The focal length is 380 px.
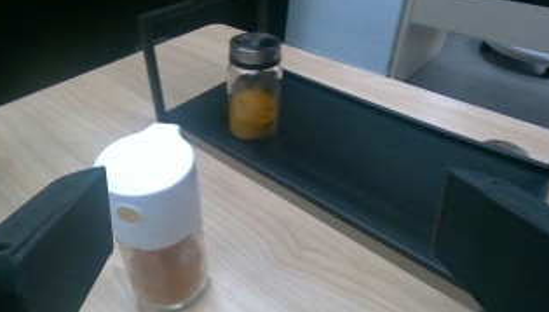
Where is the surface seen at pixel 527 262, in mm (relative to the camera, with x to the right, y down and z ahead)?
(47, 20, 75)

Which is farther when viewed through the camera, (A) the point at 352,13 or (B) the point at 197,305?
(A) the point at 352,13

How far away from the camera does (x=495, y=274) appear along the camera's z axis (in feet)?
0.271

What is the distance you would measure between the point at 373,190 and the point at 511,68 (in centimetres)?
202.4

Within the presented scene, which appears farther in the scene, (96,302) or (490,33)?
(490,33)

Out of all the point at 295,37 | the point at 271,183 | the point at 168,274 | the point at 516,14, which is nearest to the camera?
the point at 168,274

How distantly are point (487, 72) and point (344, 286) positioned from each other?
2024 millimetres

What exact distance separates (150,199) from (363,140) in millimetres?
310

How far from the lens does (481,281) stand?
87 millimetres

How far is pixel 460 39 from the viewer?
234.2 centimetres

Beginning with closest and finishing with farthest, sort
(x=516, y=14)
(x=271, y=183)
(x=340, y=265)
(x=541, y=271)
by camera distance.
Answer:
(x=541, y=271), (x=340, y=265), (x=271, y=183), (x=516, y=14)

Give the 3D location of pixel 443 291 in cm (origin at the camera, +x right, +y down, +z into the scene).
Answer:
(13.4, 10.8, 31.4)

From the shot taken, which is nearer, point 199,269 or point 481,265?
point 481,265

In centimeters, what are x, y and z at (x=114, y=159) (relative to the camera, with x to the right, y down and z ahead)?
(-10.4, 0.2, 23.6)

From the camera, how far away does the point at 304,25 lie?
5.974 ft

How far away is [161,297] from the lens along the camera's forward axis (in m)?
0.283

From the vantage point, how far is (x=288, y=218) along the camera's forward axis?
1.234ft

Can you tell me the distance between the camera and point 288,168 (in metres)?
0.425

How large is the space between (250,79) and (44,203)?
364 mm

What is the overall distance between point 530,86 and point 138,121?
1968 mm

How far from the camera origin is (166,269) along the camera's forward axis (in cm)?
26.6

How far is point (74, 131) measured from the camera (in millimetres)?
502

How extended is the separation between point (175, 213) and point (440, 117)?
420 millimetres
